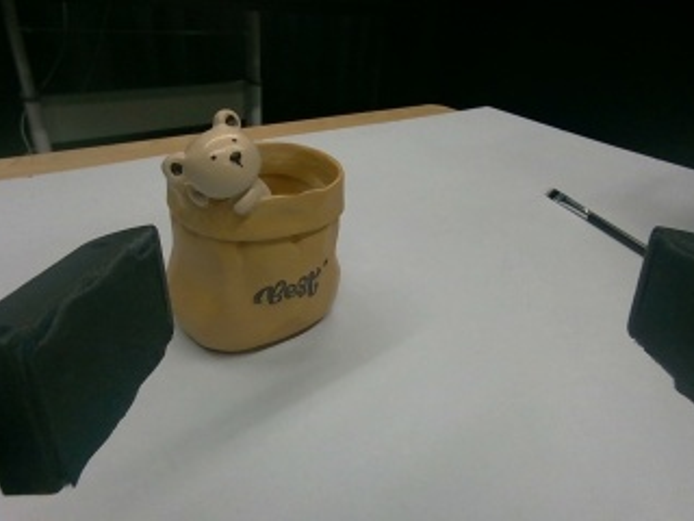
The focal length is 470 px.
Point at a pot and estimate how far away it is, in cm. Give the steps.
Position in the image: (256, 255)
Endpoints: (171, 234), (338, 224)
Size in the image = sqrt((338 - 171)^2 + (234 - 224)^2) = 167 px
Real size: about 7.3 cm
Depth = focal length * real size / size in the image = 470 * 7.3 / 167 = 20.5 cm
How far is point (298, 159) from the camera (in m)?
0.24
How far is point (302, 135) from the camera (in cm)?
50.4
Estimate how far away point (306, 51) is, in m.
2.17
